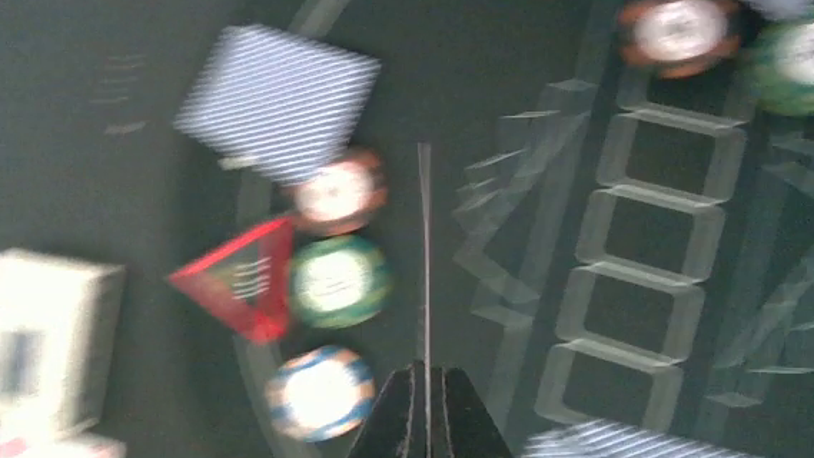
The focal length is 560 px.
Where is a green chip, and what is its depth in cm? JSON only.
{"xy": [339, 274], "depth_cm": 26.5}
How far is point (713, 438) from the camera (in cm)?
23.3
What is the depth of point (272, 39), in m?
0.299
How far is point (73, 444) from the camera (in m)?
0.311
